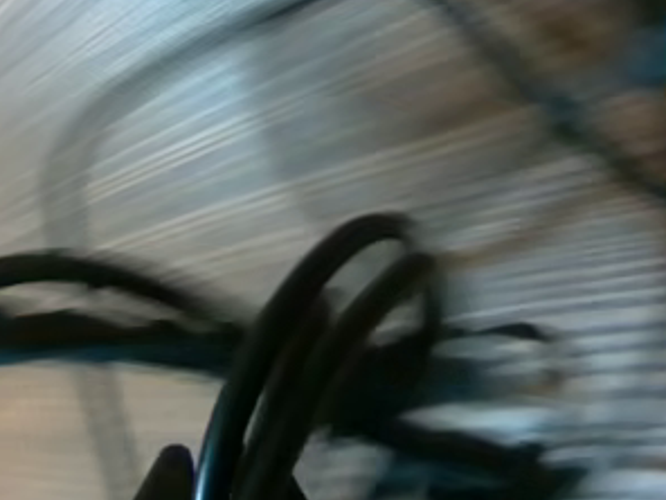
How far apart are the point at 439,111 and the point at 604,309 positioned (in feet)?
0.177

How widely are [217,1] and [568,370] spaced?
12.0 centimetres

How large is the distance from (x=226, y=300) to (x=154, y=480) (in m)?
0.143

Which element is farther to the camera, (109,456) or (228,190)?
(109,456)

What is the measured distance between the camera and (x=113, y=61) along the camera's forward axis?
0.203 metres

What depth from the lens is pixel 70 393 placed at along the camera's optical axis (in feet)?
0.970

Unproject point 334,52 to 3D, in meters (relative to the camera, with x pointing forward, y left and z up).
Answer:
(0.168, 0.000, 0.045)

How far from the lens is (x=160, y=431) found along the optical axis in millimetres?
271

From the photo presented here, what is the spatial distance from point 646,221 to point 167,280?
0.462 feet

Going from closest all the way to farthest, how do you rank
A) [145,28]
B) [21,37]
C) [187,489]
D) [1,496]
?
[187,489], [145,28], [21,37], [1,496]

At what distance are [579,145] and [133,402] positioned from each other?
0.625 ft

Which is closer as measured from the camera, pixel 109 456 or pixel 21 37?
pixel 21 37

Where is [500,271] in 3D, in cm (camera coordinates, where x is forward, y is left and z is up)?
(17.2, -3.7, -0.5)

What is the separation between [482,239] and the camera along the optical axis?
0.170 metres

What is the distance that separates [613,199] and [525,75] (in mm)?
30

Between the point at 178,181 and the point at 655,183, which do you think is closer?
the point at 655,183

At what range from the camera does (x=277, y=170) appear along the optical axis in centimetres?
19.0

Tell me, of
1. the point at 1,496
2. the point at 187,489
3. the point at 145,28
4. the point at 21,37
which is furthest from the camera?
the point at 1,496

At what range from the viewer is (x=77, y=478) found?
32.6 cm

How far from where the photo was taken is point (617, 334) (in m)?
0.165

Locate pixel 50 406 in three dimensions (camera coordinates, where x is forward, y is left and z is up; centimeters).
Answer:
(31.0, 12.4, -6.9)

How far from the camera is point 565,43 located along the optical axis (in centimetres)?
14.3

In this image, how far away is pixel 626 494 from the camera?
0.592 ft
